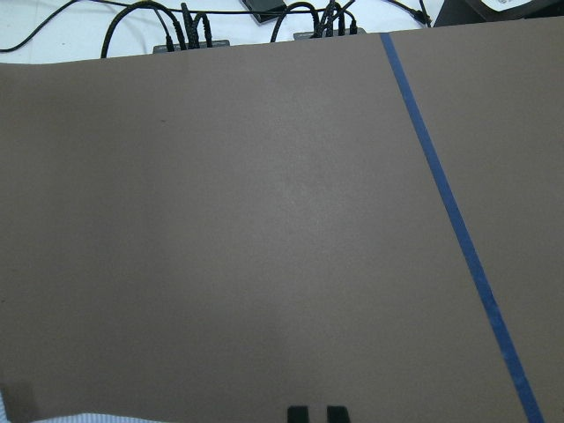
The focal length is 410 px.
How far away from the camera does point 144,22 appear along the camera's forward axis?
0.54m

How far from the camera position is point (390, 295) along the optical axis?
28.3cm

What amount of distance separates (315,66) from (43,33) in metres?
0.39

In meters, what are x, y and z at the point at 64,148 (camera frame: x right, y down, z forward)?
(-0.175, -0.049, 0.326)

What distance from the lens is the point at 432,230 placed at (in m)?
0.31

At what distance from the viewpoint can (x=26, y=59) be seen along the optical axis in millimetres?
510

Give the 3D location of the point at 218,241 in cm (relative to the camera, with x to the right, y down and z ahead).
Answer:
(-4.7, 2.3, 29.6)

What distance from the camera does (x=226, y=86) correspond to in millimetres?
362

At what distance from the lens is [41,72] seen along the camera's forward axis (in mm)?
360

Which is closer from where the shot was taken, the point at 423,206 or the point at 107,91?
the point at 423,206

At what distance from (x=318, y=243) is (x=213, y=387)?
119 millimetres

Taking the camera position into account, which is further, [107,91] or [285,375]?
[107,91]

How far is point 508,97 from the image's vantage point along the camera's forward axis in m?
0.37

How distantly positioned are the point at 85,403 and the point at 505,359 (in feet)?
0.88

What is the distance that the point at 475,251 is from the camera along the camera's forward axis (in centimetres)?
30.1

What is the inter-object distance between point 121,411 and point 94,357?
3.8 cm

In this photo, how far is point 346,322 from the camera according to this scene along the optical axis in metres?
0.27

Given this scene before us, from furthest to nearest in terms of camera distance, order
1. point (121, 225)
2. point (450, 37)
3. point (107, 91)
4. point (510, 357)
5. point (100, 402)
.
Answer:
point (450, 37) > point (107, 91) > point (121, 225) > point (510, 357) > point (100, 402)

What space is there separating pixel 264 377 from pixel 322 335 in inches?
1.79

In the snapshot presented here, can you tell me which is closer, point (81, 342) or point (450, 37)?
point (81, 342)

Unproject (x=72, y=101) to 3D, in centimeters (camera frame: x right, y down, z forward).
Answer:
(-18.0, -9.3, 34.8)

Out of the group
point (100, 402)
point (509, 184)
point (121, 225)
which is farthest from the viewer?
point (509, 184)

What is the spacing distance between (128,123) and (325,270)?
203mm
